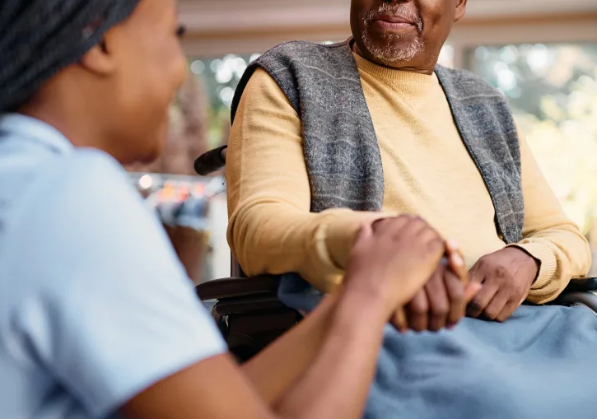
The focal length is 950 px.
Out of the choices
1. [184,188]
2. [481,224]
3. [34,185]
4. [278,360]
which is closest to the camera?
[34,185]

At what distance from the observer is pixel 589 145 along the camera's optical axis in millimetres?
8046

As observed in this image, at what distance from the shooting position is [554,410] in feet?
3.65

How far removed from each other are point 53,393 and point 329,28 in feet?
26.7

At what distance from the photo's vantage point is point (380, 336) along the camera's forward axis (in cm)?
83

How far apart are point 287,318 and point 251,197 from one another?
0.19 m

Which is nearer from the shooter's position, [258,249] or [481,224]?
[258,249]

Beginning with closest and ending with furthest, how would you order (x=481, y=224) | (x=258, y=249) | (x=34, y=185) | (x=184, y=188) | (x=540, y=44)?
1. (x=34, y=185)
2. (x=258, y=249)
3. (x=481, y=224)
4. (x=184, y=188)
5. (x=540, y=44)

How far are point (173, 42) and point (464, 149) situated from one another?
912 mm

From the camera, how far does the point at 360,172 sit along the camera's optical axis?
152 centimetres

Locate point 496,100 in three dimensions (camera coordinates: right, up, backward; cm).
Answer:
(38, 21, -179)

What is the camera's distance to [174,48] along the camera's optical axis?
0.85 metres

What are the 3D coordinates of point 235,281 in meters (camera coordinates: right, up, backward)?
(-0.09, -0.10, -1.34)

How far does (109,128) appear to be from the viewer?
2.69ft

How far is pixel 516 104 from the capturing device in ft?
27.6

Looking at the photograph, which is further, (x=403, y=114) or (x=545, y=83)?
(x=545, y=83)

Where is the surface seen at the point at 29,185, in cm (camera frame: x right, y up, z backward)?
(-20, 2, -71)

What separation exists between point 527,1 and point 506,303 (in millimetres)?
6651

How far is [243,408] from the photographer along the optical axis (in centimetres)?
71

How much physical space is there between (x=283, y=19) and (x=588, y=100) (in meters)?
2.79

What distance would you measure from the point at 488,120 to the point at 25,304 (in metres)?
1.21

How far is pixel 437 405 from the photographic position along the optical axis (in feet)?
3.78

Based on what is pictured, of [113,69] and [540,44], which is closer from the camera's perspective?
[113,69]
